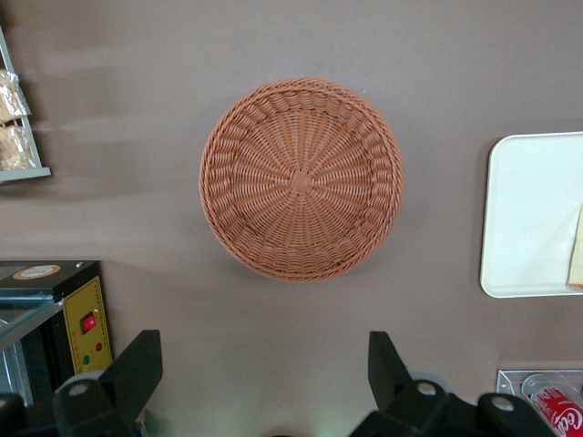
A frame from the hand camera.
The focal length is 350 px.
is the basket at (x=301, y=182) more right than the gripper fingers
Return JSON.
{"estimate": true}
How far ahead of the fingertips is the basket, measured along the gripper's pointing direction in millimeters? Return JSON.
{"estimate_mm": 395}
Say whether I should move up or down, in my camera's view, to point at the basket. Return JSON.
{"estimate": "up"}
